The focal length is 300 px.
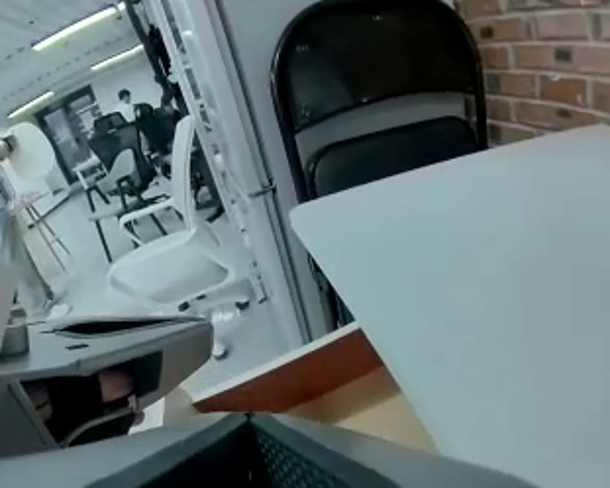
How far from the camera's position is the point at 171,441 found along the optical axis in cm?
6.8

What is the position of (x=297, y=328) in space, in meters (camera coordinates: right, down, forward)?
(-0.017, 0.212, 0.721)

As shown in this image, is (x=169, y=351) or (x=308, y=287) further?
(x=308, y=287)

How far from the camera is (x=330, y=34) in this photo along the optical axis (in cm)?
43.9

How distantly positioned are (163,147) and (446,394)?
311.9 centimetres

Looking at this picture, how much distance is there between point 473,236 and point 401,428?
25.7 cm

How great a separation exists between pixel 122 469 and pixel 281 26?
57.2cm

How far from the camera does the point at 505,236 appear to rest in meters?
0.200

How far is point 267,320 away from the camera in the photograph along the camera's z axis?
1211 mm

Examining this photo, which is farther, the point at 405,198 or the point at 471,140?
the point at 471,140

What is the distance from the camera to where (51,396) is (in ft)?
0.264

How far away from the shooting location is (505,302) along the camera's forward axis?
5.90 inches

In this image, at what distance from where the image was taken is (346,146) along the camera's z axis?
1.756 ft

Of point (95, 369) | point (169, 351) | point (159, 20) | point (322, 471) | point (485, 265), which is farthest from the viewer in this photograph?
point (159, 20)

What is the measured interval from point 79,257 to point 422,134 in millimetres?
3139

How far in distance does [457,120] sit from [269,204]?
0.431 metres

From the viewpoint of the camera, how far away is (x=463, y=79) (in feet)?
1.724

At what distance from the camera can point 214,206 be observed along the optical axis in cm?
249.3

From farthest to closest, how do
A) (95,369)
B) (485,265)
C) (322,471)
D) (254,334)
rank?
(254,334) → (485,265) → (95,369) → (322,471)

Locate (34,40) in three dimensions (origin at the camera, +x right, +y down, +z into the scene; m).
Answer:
(-3.185, -2.643, 2.362)

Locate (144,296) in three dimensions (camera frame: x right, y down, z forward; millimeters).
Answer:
(-522, 168, 858)

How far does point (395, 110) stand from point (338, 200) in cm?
35.2

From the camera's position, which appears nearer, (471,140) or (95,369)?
(95,369)
